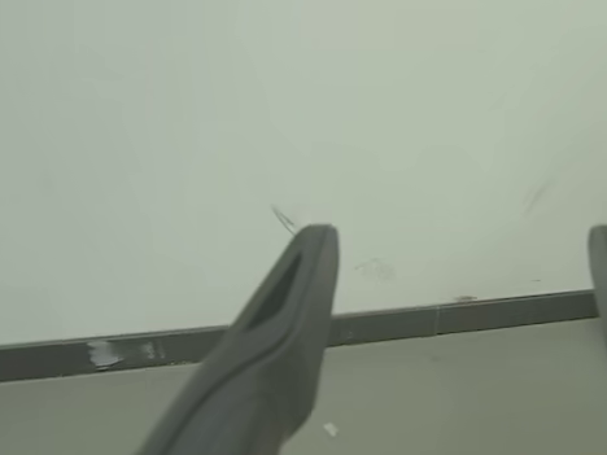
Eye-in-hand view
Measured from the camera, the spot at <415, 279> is 67.4cm away.
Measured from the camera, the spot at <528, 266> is 66.6cm away.
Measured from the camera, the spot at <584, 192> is 60.3cm away.
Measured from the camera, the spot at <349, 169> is 58.4cm away.
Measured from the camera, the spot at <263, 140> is 56.6cm away.
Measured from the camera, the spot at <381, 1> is 48.4cm away.
